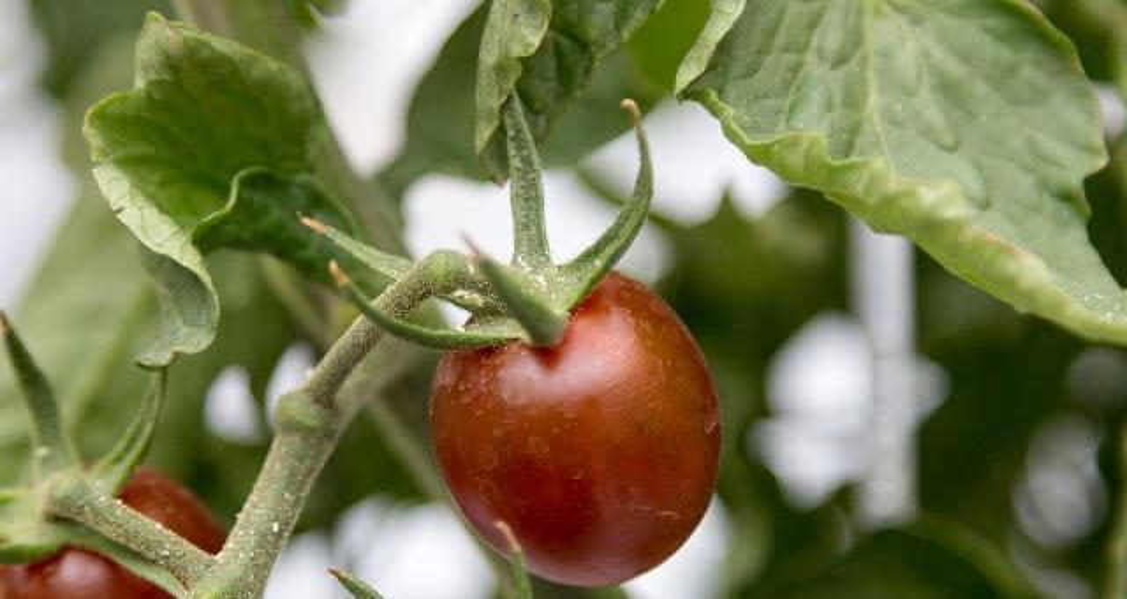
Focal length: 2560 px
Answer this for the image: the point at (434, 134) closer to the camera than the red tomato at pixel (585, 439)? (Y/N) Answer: N.
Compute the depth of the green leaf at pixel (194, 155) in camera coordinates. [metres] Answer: 0.295 metres.
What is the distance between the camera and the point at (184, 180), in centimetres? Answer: 29.3 centimetres.
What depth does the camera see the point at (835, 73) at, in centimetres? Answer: 28.2 centimetres.
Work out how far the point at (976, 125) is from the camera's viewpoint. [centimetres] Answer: 28.2 centimetres.
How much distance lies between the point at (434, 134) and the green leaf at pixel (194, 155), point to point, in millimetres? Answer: 53 millimetres.
